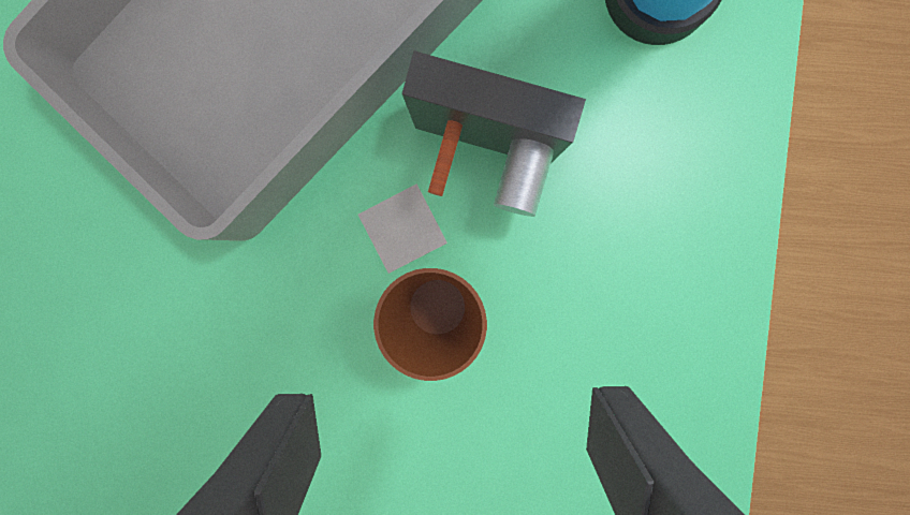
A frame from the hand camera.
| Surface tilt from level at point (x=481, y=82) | 0° |
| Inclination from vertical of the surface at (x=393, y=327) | 8° |
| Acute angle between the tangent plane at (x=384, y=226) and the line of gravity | 90° |
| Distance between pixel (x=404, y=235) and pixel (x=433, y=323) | 7.8 cm |
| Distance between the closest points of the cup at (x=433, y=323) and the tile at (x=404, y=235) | 1.8 cm |
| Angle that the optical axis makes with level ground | 88° |
